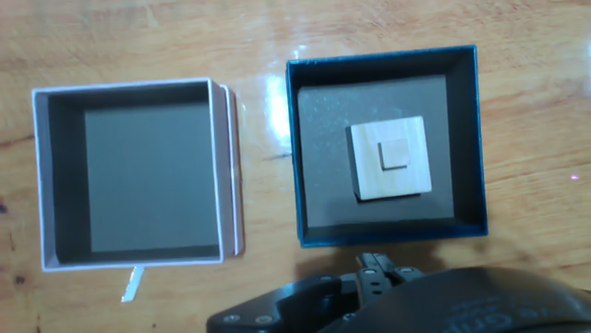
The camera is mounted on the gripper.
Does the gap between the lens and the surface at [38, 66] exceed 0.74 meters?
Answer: no
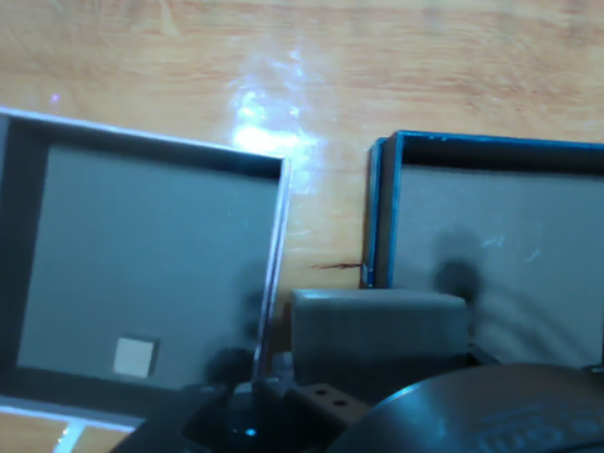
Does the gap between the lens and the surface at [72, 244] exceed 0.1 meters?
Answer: yes
